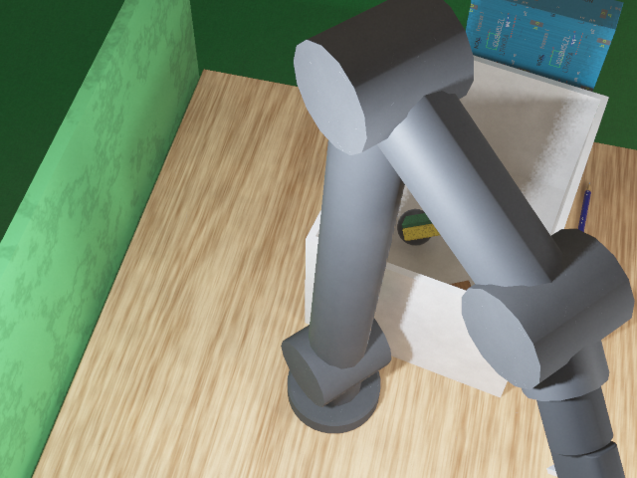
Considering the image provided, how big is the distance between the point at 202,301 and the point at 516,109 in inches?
21.85

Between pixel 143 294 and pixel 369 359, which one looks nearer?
pixel 369 359

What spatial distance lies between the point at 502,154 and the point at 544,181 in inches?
3.29

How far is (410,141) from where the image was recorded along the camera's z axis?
741mm

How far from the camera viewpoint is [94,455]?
1275 mm

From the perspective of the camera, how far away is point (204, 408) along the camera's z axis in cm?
131.6

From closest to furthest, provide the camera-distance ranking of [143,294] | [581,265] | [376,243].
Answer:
[581,265] < [376,243] < [143,294]

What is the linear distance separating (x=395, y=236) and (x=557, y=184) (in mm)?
284

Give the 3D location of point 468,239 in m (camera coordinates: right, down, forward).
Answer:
(0.121, 0.000, 0.765)

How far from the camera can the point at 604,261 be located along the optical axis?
784 millimetres

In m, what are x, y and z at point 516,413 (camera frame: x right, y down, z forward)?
(0.275, 0.243, 1.319)

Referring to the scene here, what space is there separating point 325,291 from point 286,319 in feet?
1.24

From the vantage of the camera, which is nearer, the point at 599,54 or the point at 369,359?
the point at 369,359

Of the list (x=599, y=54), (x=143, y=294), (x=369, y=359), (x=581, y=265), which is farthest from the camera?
(x=143, y=294)

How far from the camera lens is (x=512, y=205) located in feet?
2.50

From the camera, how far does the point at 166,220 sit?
1.49m

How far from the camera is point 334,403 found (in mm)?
1278

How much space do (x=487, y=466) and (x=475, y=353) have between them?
15.6cm

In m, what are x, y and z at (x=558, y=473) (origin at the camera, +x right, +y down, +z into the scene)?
(0.217, 0.211, 0.854)

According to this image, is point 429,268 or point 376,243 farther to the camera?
point 429,268

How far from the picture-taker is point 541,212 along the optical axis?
4.950 ft

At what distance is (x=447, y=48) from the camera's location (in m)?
0.73

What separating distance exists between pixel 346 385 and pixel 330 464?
13.9 centimetres
